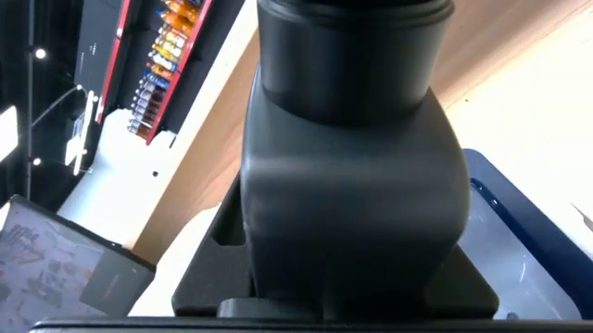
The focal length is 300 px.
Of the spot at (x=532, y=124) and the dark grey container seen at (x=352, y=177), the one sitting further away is the spot at (x=532, y=124).
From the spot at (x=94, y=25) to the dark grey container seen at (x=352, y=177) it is 82.2 inches.
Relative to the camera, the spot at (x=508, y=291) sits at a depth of 3.8 inches.
